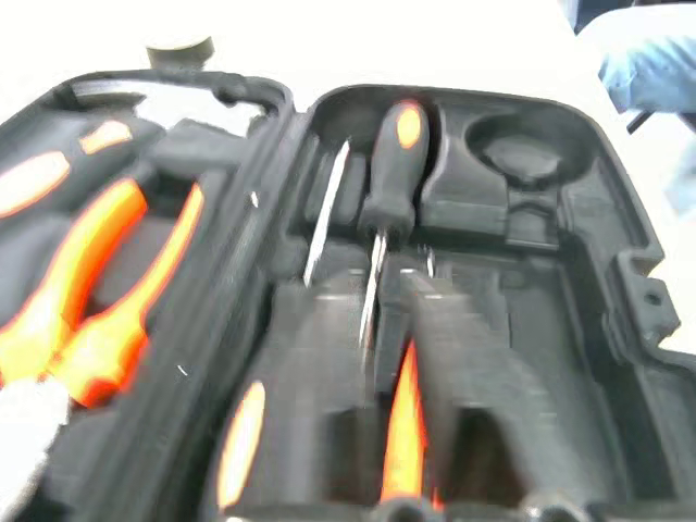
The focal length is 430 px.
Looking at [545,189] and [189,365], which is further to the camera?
[545,189]

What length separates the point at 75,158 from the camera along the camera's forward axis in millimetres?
184

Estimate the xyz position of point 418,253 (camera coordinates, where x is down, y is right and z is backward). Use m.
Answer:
(-0.003, 0.029, -0.168)

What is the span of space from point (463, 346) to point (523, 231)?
119mm

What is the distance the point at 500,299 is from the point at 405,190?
56 millimetres

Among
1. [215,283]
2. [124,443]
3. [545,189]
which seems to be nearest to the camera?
[124,443]

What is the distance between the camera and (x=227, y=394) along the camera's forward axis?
0.123 metres

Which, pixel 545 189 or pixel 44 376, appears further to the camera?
pixel 545 189

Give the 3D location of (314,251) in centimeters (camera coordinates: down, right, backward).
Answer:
(-0.4, -1.1, -15.8)

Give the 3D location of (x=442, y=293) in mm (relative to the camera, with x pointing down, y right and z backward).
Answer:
(6, 18, -81)

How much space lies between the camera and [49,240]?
0.154 metres

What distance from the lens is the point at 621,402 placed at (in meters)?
0.121

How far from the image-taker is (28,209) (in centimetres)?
16.5

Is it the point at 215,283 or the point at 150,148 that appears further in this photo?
the point at 150,148

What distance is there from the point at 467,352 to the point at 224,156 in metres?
0.152

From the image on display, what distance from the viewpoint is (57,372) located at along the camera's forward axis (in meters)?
0.122

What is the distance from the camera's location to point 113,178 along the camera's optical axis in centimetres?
18.3

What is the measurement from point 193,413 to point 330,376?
0.069 meters

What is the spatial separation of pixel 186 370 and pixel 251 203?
0.070 metres

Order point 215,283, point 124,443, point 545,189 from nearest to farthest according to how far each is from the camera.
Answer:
point 124,443 < point 215,283 < point 545,189

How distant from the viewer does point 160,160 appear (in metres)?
0.188

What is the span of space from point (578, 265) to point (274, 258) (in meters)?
0.108

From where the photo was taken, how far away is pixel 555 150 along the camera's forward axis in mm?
200
